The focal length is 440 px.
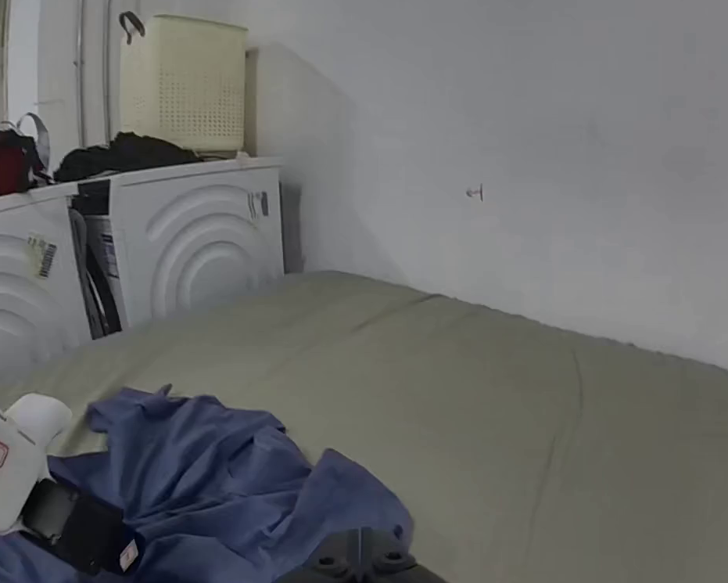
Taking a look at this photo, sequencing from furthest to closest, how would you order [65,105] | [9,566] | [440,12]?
1. [65,105]
2. [440,12]
3. [9,566]

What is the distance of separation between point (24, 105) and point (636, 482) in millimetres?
2391

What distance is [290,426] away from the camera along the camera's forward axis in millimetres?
559

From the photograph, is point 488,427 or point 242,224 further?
point 242,224

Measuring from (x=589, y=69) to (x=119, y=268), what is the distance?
118.4 cm

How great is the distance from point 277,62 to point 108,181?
792 mm

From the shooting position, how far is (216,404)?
1.920ft

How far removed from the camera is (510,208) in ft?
3.443

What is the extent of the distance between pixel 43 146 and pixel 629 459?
1480mm

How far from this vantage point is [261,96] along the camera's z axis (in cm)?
150.8

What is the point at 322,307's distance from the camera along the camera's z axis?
3.309 feet

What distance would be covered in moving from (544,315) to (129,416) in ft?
3.047

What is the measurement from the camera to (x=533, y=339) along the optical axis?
0.859 meters

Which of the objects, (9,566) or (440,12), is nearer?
(9,566)

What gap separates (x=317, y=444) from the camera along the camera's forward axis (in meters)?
0.526

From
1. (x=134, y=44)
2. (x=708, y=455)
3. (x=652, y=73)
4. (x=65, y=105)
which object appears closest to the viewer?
(x=708, y=455)

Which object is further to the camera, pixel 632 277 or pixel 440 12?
pixel 440 12

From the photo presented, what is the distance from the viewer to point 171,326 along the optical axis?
90.5 centimetres

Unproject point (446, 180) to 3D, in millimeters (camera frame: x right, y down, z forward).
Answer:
(215, -296, 1144)

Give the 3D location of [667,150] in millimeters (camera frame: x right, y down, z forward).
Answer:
(642, -319, 785)

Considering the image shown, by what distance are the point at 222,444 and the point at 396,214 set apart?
918mm

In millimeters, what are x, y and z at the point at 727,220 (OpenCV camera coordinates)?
(759, -175, 728)

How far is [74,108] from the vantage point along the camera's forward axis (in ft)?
4.925
